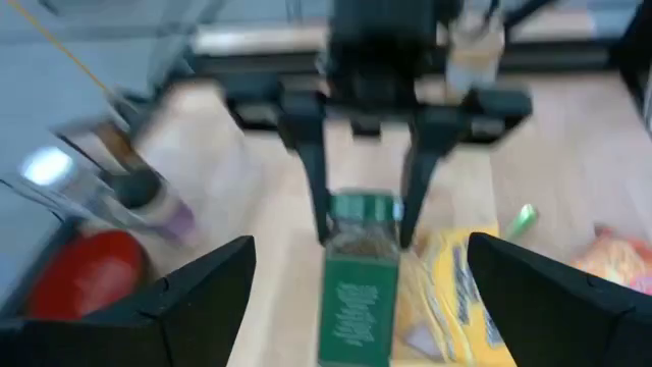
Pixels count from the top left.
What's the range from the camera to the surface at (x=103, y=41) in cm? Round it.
249
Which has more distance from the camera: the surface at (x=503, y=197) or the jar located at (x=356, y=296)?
surface at (x=503, y=197)
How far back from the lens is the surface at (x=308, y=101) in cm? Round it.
19
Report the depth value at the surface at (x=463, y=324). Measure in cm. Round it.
27
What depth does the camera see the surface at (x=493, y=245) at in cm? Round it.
9
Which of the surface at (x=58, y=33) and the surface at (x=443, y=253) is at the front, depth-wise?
surface at (x=443, y=253)
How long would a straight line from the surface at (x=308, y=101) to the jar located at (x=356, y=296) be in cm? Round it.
11
